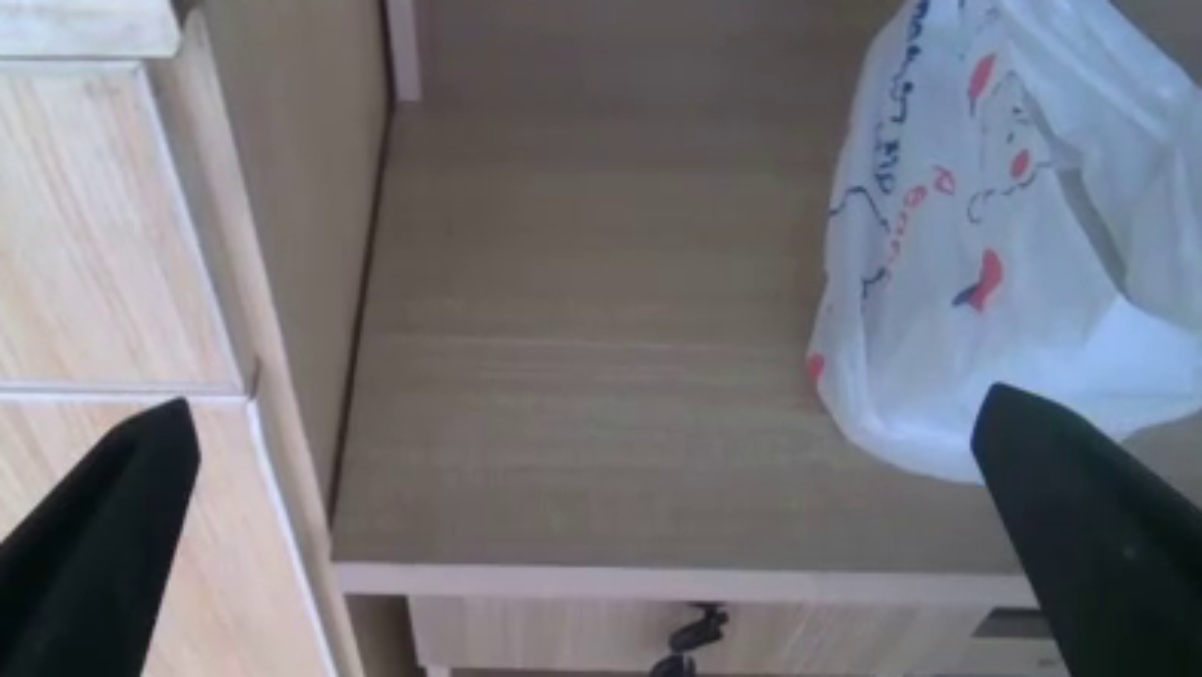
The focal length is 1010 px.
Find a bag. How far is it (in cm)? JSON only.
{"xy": [1047, 190], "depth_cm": 38.6}
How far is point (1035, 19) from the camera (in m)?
0.558
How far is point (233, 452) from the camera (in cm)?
38.1
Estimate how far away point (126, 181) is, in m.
0.272
